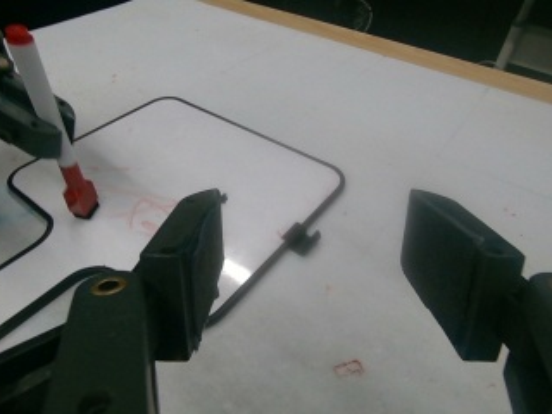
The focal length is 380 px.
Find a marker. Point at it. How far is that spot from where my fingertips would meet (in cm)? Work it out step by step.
Where the fingertips would meet: pixel (313, 235), depth ≈ 11.2 cm
Marker: pixel (80, 194), depth ≈ 22.8 cm
Forward = object depth - fingertip depth = 22.8 - 11.2 = 11.6 cm
Right of the fingertips ≈ -13.3 cm
Down from the fingertips ≈ -1.7 cm
Distance = √(forward² + right² + down²) = √(11.6² + (-13.3)² + (-1.7)²) = 17.7 cm
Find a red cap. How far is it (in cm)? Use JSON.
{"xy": [19, 37], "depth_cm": 15.9}
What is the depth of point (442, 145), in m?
0.312
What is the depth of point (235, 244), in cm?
22.8
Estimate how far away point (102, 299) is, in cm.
6.7
